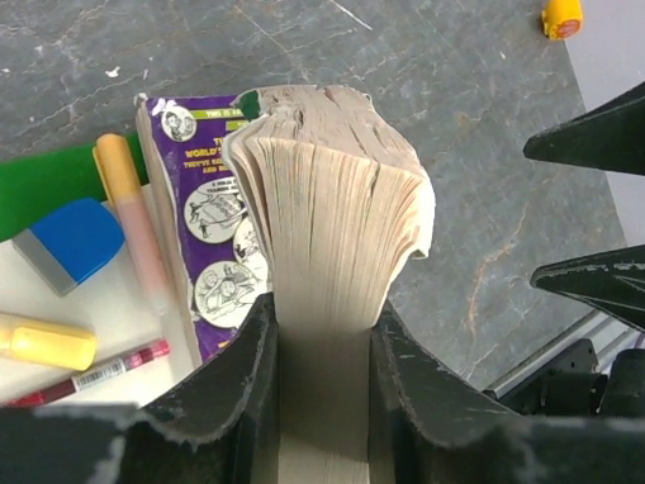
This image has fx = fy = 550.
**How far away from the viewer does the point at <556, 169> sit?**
Looks like 66.4 cm.

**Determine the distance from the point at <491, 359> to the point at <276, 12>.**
They're about 38.7 cm apart.

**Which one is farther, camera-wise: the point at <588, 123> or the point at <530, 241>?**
Looks like the point at <530, 241>.

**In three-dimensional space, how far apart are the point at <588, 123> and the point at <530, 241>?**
Close to 34.0 cm.

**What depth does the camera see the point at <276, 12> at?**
That's 46.5 cm.

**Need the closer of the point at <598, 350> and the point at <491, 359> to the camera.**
The point at <491, 359>, by the look of it.

